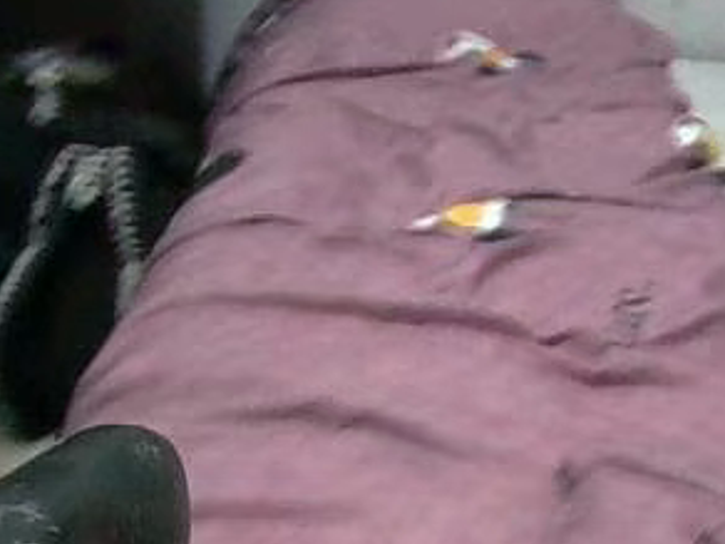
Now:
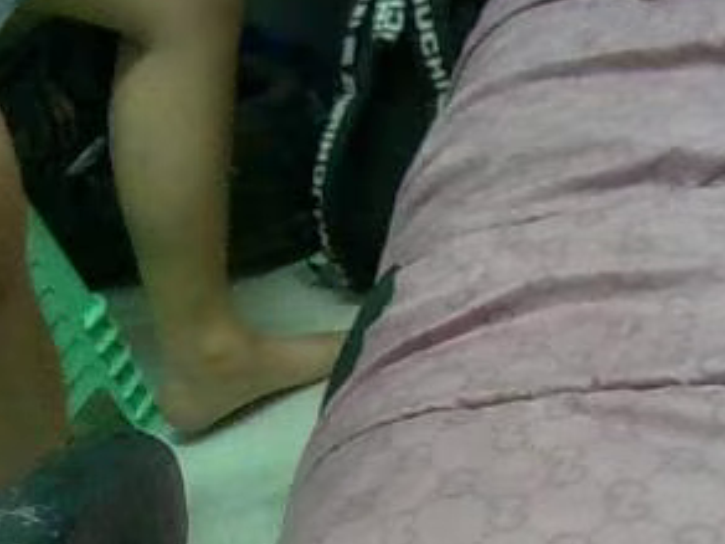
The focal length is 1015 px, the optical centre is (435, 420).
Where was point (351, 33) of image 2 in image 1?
[46, 189]
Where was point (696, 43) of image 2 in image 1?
[350, 297]
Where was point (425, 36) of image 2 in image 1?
[122, 205]
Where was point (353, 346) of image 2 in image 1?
hidden
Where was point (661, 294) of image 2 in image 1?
[298, 520]
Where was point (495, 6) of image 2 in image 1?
[190, 214]
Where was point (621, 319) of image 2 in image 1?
[265, 539]
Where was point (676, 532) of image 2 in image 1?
out of view
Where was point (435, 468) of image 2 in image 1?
out of view
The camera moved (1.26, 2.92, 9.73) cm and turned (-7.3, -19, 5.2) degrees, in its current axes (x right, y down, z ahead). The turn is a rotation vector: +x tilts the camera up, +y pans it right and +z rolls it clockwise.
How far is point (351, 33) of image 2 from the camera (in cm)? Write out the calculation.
Match in image 1: (46, 189)
Lens distortion: small
Corrected for the turn = (46, 189) rotated by (7.3, 19, -5.2) degrees = (369, 90)
Shift in y = 90 - 33 = 57 px
Pixels from centre = 90 - 420 = -330 px
Depth = (focal length * move down - pixels from centre * move ahead) / shift = (1015 * 2.92 - (-330) * 9.73) / 57 = (2963.8 - (-3210.9)) / 57 = 6174.7 / 57 = 108.3 cm
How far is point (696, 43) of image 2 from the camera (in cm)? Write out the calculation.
Match in image 1: (350, 297)
Lens distortion: small
Corrected for the turn = (350, 297) rotated by (7.3, 19, -5.2) degrees = (676, 150)
Shift in y = 150 - 43 = 107 px
Pixels from centre = 150 - 420 = -270 px
Depth = (focal length * move down - pixels from centre * move ahead) / shift = (1015 * 2.92 - (-270) * 9.73) / 107 = (2963.8 - (-2627.1)) / 107 = 5590.9 / 107 = 52.3 cm
